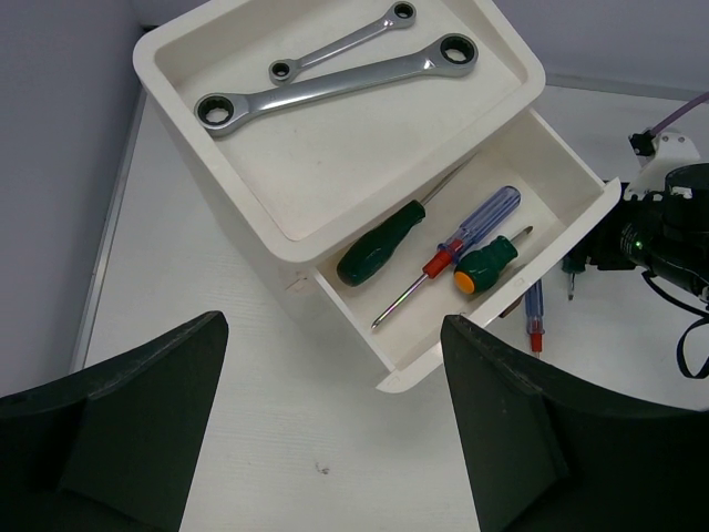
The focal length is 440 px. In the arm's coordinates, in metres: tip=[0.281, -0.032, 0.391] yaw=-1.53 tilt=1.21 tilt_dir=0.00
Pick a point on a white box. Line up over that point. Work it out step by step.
White box: at (304, 180)
Spot straight below the gripper: (314, 390)
Offset right in the picture ≈ -0.017 m
Offset up in the picture ≈ 0.135 m
Picture right, in the arm's axes = (cos(yaw), sin(yaw)) = (cos(-1.53), sin(-1.53)) = (0.041, -0.999)
Picture up, in the arm's axes = (-sin(yaw), cos(yaw)) = (0.999, 0.041)
Move = offset right · picture right + offset up · picture up = -0.017 · (0.041, -0.999) + 0.135 · (0.999, 0.041) = (0.134, 0.023) m
Goal = tip + move = (0.281, -0.032) + (0.134, 0.023) = (0.415, -0.009) m
Length of the move = √(0.134² + 0.023²) = 0.136 m
Lined up to begin with (within 0.02 m)? 0.136 ≥ 0.02, so no
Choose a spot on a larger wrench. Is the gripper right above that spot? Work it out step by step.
Larger wrench: at (223, 113)
Spot straight below the gripper: (314, 390)
Offset right in the picture ≈ -0.079 m
Offset up in the picture ≈ 0.187 m
Picture right, in the arm's axes = (cos(yaw), sin(yaw)) = (cos(-1.53), sin(-1.53)) = (0.041, -0.999)
Picture up, in the arm's axes = (-sin(yaw), cos(yaw)) = (0.999, 0.041)
Move = offset right · picture right + offset up · picture up = -0.079 · (0.041, -0.999) + 0.187 · (0.999, 0.041) = (0.184, 0.087) m
Goal = tip + move = (0.281, -0.032) + (0.184, 0.087) = (0.465, 0.055) m
Length of the move = √(0.184² + 0.087²) = 0.204 m
Lined up (within 0.02 m)? 0.204 ≥ 0.02, so no
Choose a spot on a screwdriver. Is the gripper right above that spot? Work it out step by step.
Screwdriver: at (503, 202)
Spot straight below the gripper: (314, 390)
Offset right in the picture ≈ 0.164 m
Offset up in the picture ≈ 0.156 m
Picture right, in the arm's axes = (cos(yaw), sin(yaw)) = (cos(-1.53), sin(-1.53)) = (0.041, -0.999)
Picture up, in the arm's axes = (-sin(yaw), cos(yaw)) = (0.999, 0.041)
Move = offset right · picture right + offset up · picture up = 0.164 · (0.041, -0.999) + 0.156 · (0.999, 0.041) = (0.163, -0.157) m
Goal = tip + move = (0.281, -0.032) + (0.163, -0.157) = (0.444, -0.189) m
Length of the move = √(0.163² + (-0.157)²) = 0.226 m
Lined up (within 0.02 m)? 0.226 ≥ 0.02, so no
